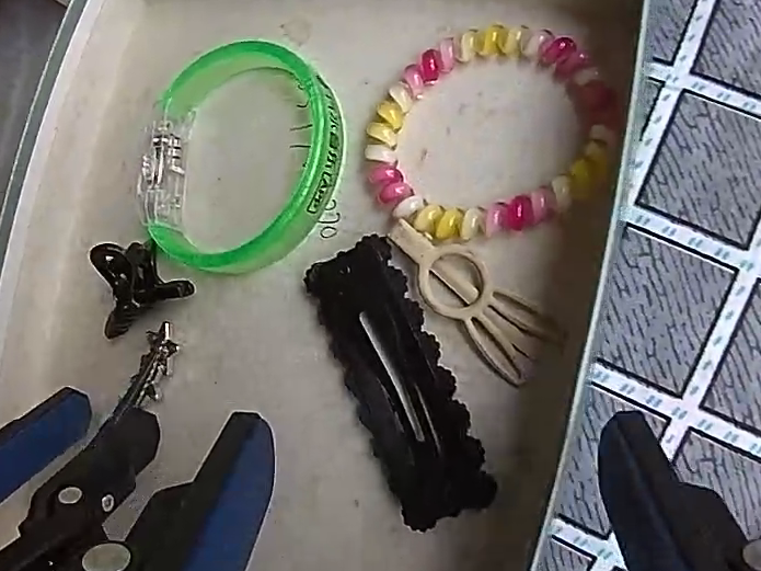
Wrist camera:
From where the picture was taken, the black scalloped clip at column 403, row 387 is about 0.19 m away.
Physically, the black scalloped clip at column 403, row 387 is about 0.08 m in length.
